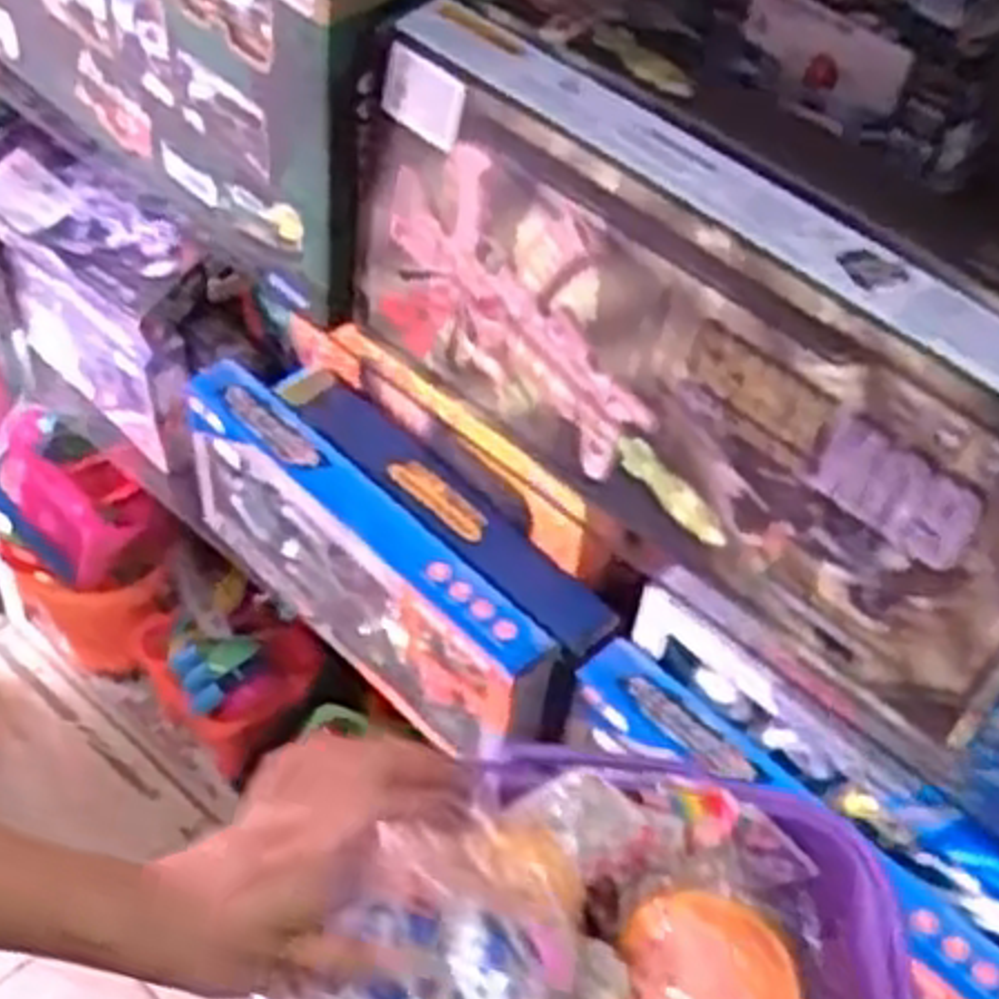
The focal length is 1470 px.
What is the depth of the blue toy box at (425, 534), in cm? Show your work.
Endpoints: (196, 380), (566, 722)
Physical size ≈ 38.4 cm
Size in the image = √((566 − 196)² + (722 − 380)²) = 504 px
Depth = focal length × physical size ÷ size in the image = 1470 × 38.4 ÷ 504 = 112.0 cm
